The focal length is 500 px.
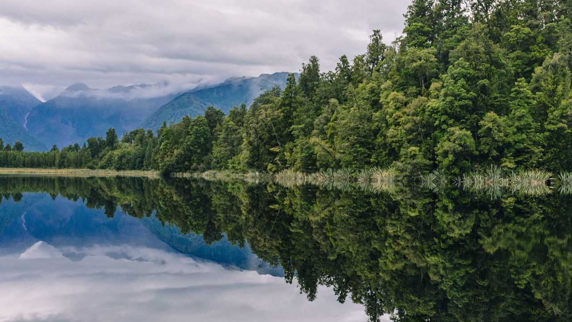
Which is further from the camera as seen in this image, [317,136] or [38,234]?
[317,136]

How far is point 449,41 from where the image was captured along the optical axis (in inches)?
2255

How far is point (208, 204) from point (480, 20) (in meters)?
50.4

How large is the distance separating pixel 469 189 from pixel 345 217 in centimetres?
2629

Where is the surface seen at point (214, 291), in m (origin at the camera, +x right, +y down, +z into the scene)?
(-1.51, 2.75, 10.43)

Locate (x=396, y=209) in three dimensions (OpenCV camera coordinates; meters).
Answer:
(5.93, 2.60, 26.78)

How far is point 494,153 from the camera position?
50145mm

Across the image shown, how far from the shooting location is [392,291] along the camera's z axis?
10267mm

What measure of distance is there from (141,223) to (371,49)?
199 ft

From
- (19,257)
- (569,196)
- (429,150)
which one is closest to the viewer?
(19,257)

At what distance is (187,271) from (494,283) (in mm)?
7248

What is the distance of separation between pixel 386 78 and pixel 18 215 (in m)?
50.2

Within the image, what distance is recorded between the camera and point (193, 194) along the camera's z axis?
4528 cm

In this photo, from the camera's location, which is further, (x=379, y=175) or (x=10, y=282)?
(x=379, y=175)

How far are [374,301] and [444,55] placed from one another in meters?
56.0

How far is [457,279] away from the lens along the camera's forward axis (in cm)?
1111

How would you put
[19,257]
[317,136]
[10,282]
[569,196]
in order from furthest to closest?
[317,136], [569,196], [19,257], [10,282]

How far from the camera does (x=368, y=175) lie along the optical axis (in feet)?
194

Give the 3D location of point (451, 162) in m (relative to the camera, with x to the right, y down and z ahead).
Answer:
(17.12, 0.11, 51.40)

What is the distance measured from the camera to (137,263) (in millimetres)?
13655

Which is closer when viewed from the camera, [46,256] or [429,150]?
[46,256]

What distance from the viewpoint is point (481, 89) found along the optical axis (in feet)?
174

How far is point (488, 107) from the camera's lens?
53.8m
